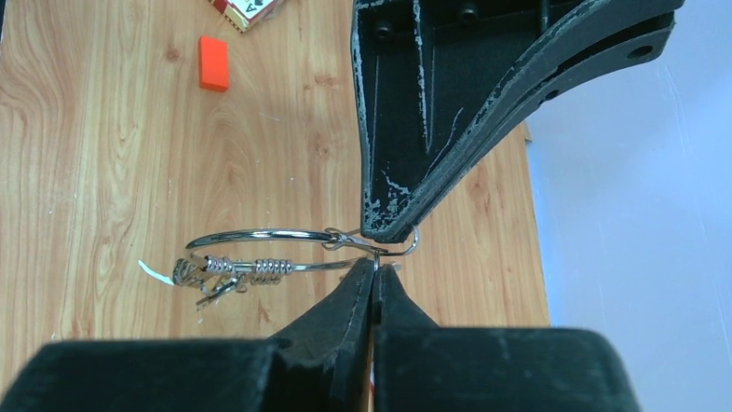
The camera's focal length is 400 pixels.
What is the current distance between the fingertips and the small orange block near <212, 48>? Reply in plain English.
From the end effector fingertips to the small orange block near <212, 48> it is 35.2 cm.
